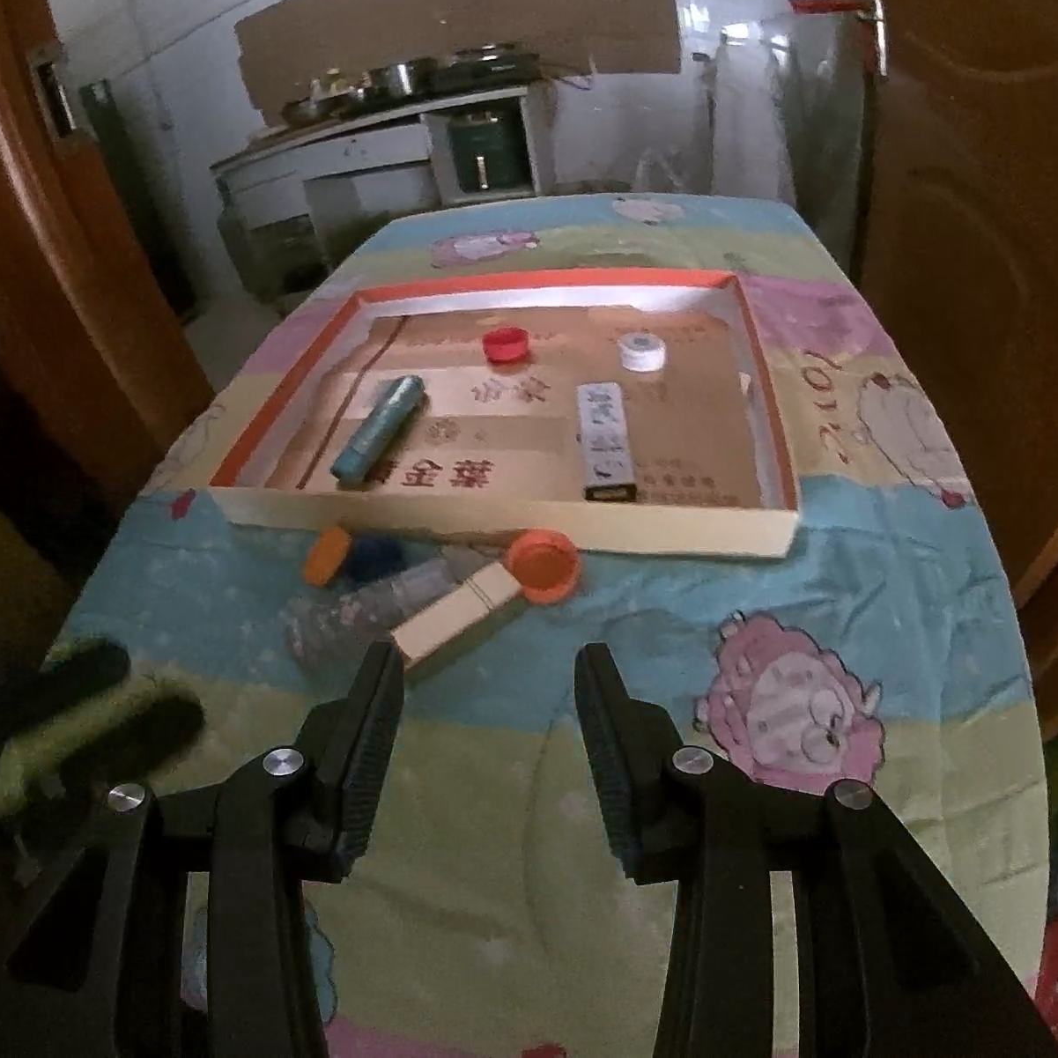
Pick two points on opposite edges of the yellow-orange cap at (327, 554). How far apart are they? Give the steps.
Physical size ≈ 3.1 cm
Edge pixels: (311, 584), (342, 527)
Size in pixels = √((342 − 311)² + (584 − 527)²) = 65 px
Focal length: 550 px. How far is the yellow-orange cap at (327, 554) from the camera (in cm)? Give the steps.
Depth = focal length × physical size ÷ size in pixels = 550 × 3.1 ÷ 65 = 26.2 cm
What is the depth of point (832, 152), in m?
1.040
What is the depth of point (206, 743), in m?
0.206
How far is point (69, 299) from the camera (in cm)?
26.4
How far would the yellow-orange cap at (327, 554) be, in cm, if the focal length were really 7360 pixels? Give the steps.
Depth = focal length × physical size ÷ size in pixels = 7360 × 3.1 ÷ 65 = 351.0 cm
